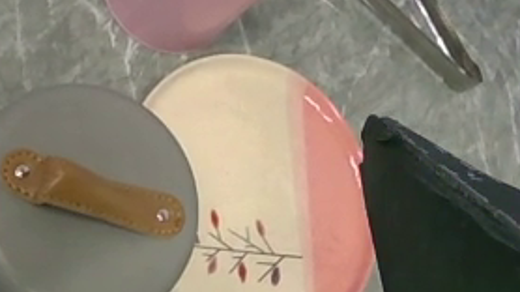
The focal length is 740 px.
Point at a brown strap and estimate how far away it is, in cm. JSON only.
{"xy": [55, 182], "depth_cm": 29.2}
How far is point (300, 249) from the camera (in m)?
0.524
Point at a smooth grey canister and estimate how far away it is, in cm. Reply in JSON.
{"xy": [17, 272], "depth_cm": 28.6}
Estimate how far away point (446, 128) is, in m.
0.652
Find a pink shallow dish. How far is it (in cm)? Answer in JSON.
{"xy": [279, 270], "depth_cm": 51.0}
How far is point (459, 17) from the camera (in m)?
0.724
